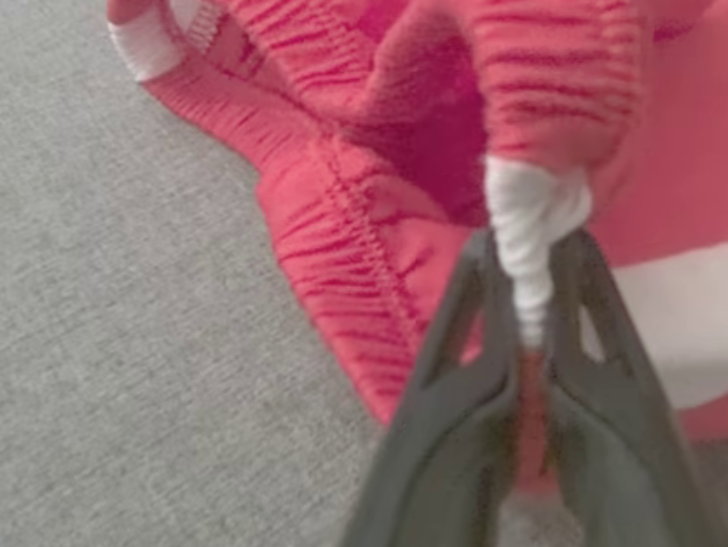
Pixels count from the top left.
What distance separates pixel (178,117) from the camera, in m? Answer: 0.224 m.
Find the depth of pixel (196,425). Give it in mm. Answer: 165 mm.
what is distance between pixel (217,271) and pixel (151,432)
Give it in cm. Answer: 3.6 cm.
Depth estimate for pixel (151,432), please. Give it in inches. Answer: 6.5 in.
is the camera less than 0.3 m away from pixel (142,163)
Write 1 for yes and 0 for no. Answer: 1
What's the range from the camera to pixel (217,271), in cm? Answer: 18.6 cm.
